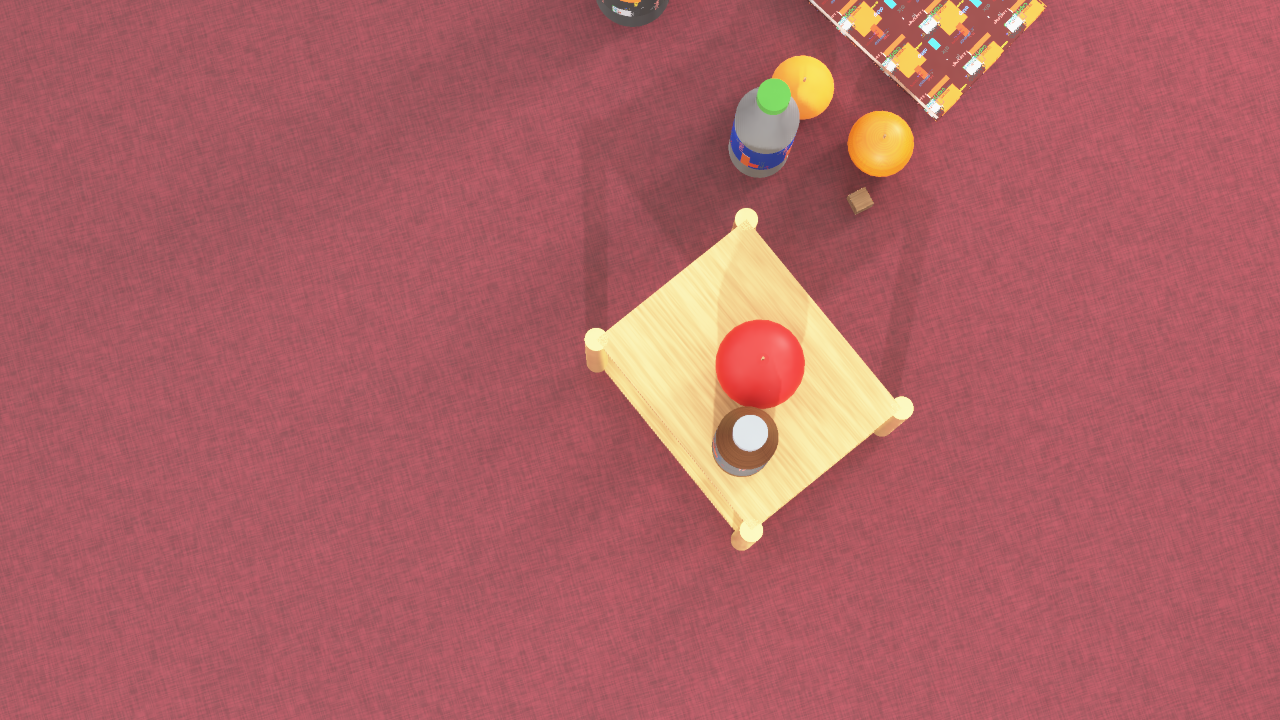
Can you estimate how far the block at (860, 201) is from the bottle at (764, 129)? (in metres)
about 0.19 m
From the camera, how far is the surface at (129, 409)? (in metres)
about 2.42 m
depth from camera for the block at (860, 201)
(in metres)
about 2.43 m
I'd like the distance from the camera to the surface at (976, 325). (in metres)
about 2.44 m
